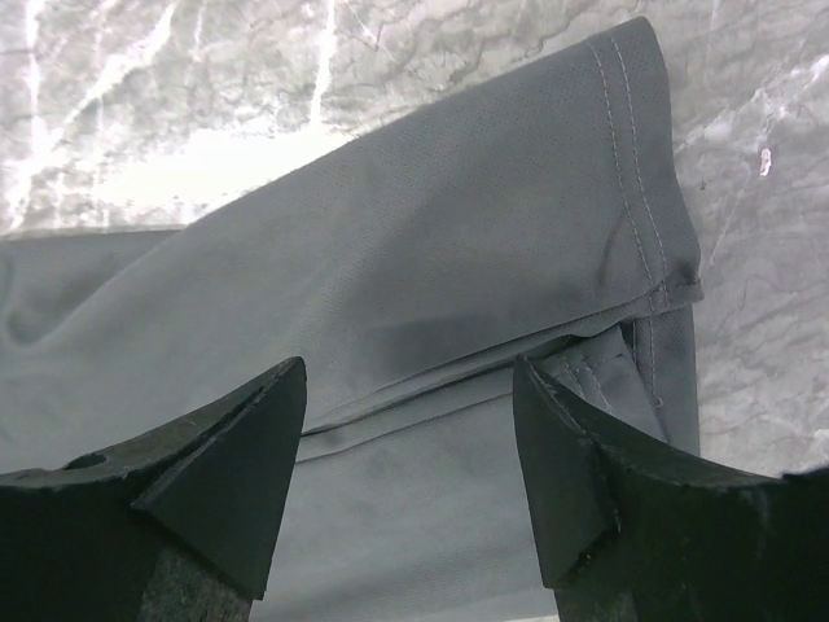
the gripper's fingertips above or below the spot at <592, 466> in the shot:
above
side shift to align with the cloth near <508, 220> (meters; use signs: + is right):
0.033
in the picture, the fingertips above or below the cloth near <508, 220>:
below
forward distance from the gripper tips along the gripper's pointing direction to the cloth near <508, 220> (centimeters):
5.0
